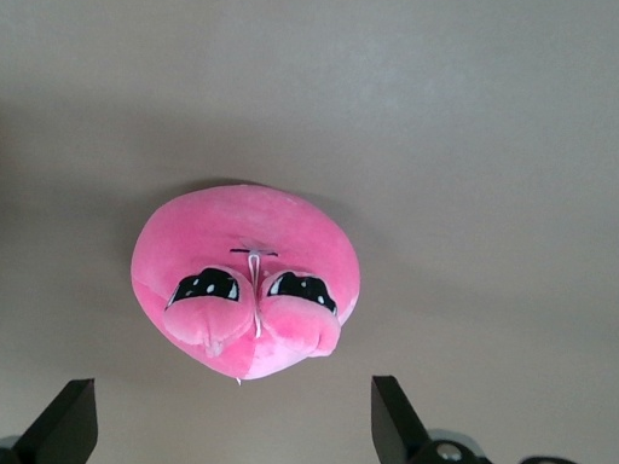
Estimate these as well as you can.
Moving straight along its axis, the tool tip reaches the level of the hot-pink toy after 15.4 centimeters.
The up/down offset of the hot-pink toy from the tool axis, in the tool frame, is 0.3 centimeters up.
